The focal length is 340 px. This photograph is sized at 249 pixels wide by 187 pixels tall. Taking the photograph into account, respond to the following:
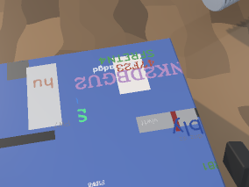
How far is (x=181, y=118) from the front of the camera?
14.1 centimetres

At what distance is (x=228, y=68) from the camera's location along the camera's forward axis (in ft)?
0.648

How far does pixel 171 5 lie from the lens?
0.753 feet

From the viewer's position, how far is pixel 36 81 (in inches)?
5.98

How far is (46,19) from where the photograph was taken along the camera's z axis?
22.3 centimetres

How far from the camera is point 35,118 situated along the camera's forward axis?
0.140 meters

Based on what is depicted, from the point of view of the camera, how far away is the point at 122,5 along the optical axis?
23.1cm
